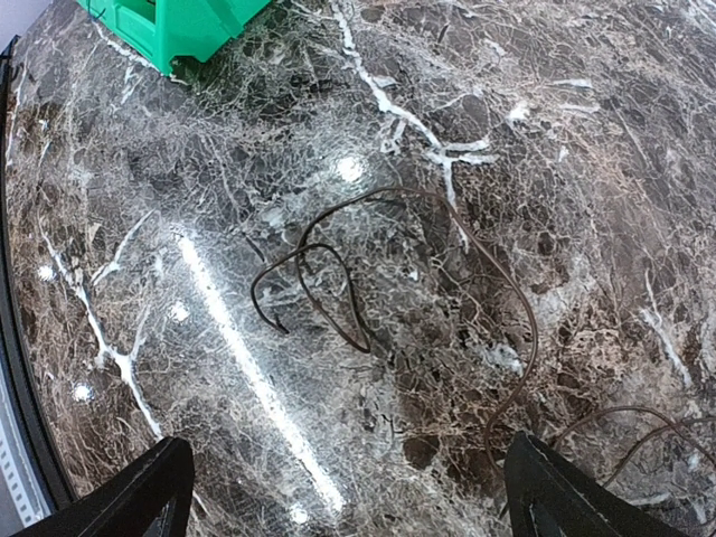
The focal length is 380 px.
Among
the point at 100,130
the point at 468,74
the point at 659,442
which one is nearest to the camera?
the point at 659,442

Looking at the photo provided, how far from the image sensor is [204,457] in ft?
0.591

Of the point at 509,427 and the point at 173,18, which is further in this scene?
the point at 173,18

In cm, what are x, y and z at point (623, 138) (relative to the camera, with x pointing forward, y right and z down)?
(15.3, 14.1, -6.7)

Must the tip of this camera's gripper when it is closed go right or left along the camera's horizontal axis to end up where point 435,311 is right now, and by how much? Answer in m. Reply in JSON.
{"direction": "right", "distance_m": 0.038}

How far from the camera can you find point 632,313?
0.457 ft

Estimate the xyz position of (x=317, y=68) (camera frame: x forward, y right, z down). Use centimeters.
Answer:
(20.7, -1.8, -12.0)

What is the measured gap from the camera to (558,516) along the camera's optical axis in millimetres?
64

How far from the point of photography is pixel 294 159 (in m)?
0.198

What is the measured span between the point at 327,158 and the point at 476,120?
0.079 m

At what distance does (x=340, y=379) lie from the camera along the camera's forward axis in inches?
6.69

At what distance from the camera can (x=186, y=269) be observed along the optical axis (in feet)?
0.669

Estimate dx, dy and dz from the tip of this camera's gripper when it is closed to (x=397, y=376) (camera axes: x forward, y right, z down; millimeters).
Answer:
(70, 22, -5)

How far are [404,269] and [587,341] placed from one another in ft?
0.296

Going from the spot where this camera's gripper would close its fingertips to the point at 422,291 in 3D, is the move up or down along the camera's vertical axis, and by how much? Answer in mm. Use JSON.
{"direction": "up", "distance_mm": 42}

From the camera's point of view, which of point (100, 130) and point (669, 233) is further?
point (100, 130)

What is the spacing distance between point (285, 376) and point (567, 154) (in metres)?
0.174

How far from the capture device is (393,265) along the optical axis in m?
0.173

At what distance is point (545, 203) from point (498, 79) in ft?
0.239

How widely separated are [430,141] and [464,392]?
4.69 inches

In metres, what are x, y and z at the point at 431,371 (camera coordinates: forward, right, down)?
(0.160, 0.036, 0.045)

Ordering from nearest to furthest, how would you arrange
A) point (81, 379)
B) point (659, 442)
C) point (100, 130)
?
point (659, 442), point (81, 379), point (100, 130)

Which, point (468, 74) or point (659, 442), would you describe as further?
point (468, 74)

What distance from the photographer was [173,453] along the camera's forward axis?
0.084 meters

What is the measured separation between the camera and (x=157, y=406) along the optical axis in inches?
7.61

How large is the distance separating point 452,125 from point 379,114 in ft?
0.127

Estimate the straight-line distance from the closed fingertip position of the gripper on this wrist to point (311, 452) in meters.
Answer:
0.082
